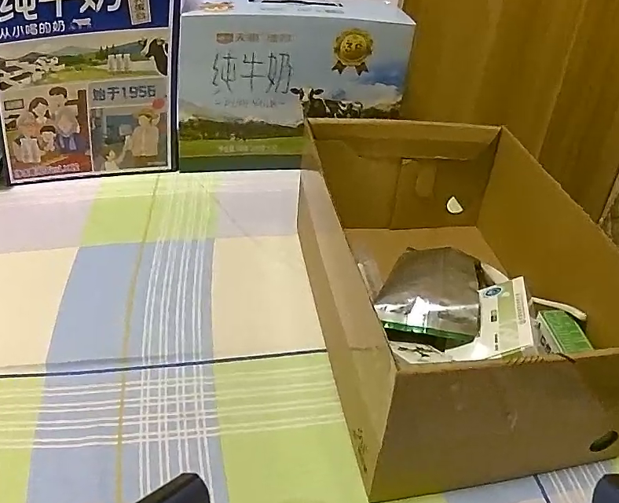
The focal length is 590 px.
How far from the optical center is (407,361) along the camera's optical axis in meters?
0.398

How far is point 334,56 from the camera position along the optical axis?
65.6 cm

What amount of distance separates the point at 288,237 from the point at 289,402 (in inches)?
8.66

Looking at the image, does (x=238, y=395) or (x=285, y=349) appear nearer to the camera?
(x=238, y=395)

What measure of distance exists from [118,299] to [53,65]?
0.292 m

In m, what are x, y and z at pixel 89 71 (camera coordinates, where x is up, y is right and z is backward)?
(0.209, -0.253, -0.615)

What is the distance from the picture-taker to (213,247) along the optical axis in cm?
59.3

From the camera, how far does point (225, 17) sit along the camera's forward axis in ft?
2.005

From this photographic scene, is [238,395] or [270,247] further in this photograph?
[270,247]

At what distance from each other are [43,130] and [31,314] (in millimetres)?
257

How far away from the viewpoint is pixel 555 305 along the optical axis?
469 mm

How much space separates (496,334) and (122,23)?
0.501 metres

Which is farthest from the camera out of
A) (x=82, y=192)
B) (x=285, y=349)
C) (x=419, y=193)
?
(x=82, y=192)

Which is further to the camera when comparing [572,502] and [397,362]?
[572,502]

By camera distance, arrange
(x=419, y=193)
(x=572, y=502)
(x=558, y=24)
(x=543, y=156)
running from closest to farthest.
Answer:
(x=572, y=502) → (x=419, y=193) → (x=558, y=24) → (x=543, y=156)

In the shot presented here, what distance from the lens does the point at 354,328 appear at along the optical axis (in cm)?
38.1

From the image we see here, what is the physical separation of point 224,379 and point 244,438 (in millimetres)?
60

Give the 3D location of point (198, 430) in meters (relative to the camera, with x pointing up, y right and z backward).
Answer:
(-0.126, -0.083, -0.407)

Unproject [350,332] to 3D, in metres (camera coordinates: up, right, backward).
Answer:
(-0.054, 0.027, -0.389)

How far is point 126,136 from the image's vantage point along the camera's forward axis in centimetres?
67.2

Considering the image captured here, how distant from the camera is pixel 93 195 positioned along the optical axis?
663 mm

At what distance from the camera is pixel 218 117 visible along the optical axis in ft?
2.232

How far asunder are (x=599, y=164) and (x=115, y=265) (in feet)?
2.848
